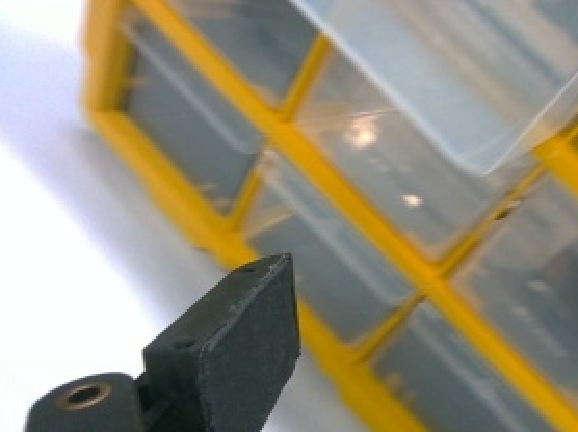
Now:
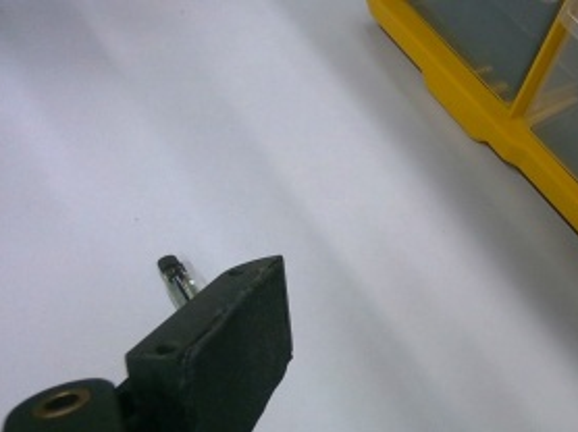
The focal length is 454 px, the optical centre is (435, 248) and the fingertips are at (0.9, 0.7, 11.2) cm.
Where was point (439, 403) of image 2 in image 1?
out of view
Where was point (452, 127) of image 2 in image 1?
[174, 236]
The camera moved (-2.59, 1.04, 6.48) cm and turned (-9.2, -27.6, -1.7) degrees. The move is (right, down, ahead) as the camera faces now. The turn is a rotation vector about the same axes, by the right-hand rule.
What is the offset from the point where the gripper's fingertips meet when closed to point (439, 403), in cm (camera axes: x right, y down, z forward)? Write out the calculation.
Same point in image 1: out of view, so can't triangulate
Depth ≈ 19.4 cm
Right of the camera = (x − centre x) × depth / focal length = (439 − 435) × 19.4 / 454 = 0.2 cm
Down from the camera = (y − centre y) × depth / focal length = (403 − 248) × 19.4 / 454 = 6.6 cm
From the fingertips = (right, down, depth) − fingertips = (0.2, 6.6, 19.4) − (0.9, 0.7, 11.2) = (-0.7, 5.9, 8.2) cm
Between the fingers? no
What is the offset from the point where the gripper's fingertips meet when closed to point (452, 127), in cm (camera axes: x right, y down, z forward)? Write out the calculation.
Same point in image 1: (174, 236)
Lens distortion: small
Without the rotation = (174, 236) rotated by (9.2, 27.6, 1.7) degrees = (417, 164)
Shift in y = 164 − 127 = 37 px
Pixels from centre = 164 − 248 = -84 px
Depth = (focal length × move down − pixels from centre × move ahead) / shift = (454 × 1.04 − (-84) × 6.48) / 37 = (472.16 − (-544.32)) / 37 = 1016.48 / 37 = 27.5 cm
Right of the camera = (x − centre x) × depth / focal length = (452 − 435) × 27.5 / 454 = 1.0 cm
Down from the camera = (y − centre y) × depth / focal length = (127 − 248) × 27.5 / 454 = -7.3 cm
From the fingertips = (right, down, depth) − fingertips = (1.0, -7.3, 27.5) − (0.9, 0.7, 11.2) = (0.1, -8.0, 16.3) cm
Between the fingers? no
